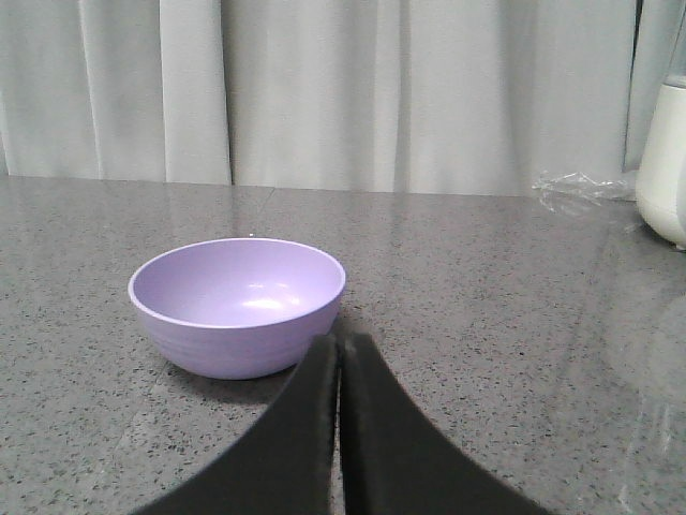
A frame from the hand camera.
What would you say the width of the bowl at [237, 305] is?
(A) 6in
(B) 3in
(C) 4in
C

Is the bowl at [237, 305] or is the white appliance at [665, 161] the farther one from the camera?
(A) the white appliance
(B) the bowl
A

